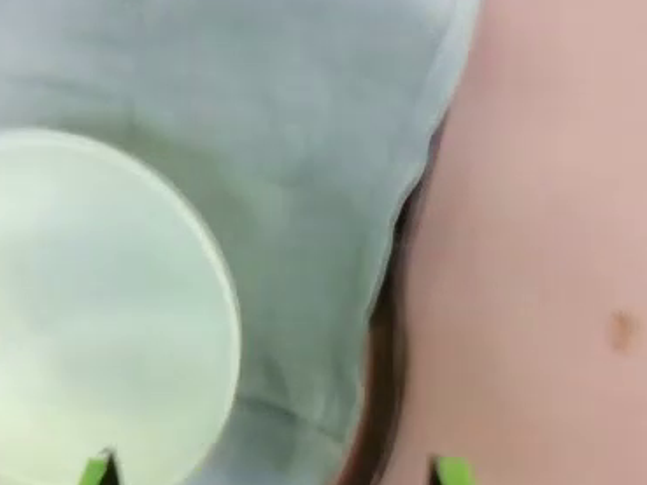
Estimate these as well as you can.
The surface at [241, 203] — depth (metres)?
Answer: 0.199 metres
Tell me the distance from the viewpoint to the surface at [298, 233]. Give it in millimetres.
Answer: 196 millimetres
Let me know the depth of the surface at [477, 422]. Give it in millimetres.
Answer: 224 millimetres
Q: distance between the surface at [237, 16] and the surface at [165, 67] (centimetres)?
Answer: 2.8 centimetres
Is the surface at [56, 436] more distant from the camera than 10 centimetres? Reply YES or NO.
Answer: YES
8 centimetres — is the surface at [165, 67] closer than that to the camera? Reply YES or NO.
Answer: NO
